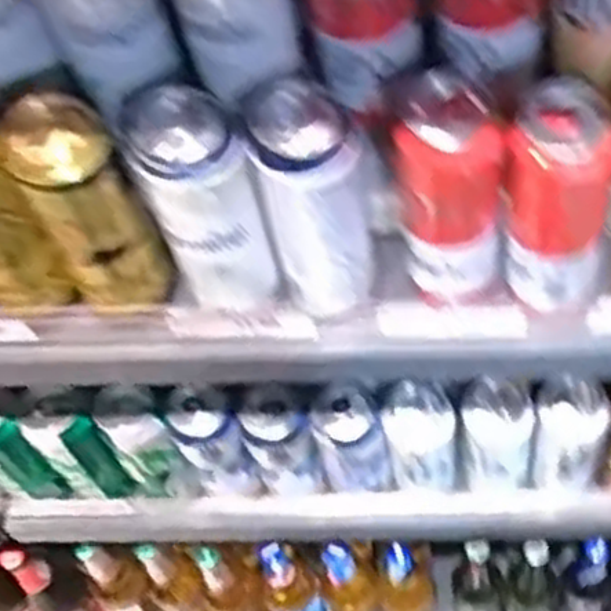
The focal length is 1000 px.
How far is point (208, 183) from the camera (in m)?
0.620
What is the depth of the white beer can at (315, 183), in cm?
66.0
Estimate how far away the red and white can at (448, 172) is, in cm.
65.5
